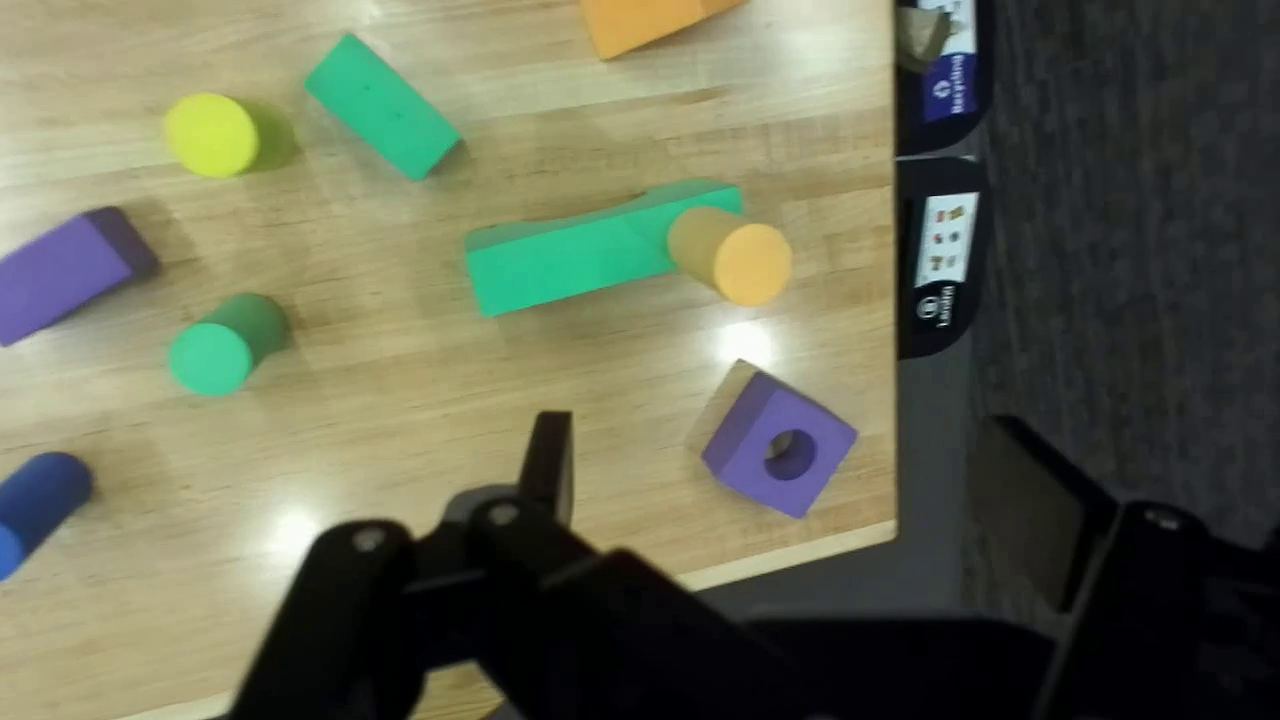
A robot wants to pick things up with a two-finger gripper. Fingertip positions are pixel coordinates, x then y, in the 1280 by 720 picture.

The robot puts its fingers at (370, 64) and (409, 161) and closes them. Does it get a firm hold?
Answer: No

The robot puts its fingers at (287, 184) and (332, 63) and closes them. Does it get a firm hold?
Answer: No

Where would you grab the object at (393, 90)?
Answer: [[354, 151], [424, 72]]

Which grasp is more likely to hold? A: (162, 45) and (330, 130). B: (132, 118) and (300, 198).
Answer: B

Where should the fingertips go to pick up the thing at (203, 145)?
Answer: [[226, 74], [239, 197]]

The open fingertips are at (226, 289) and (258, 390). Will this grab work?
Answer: Yes

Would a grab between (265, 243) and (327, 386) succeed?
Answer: No

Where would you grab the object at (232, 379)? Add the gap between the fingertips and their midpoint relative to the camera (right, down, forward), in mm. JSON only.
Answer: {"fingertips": [[185, 304], [270, 383]], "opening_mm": 58, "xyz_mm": [-220, -8, 393]}

